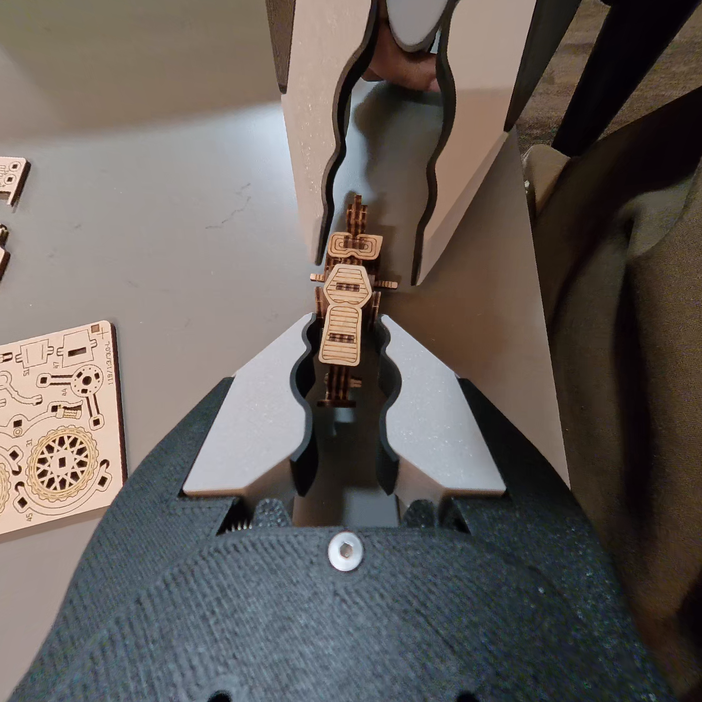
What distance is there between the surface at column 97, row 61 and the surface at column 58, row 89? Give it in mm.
About 32 millimeters.

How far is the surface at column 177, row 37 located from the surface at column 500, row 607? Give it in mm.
About 326 millimeters.

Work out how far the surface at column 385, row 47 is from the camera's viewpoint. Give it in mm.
About 134 millimeters.

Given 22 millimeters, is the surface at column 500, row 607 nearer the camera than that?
No.

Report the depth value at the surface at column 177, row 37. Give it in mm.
About 199 millimeters.

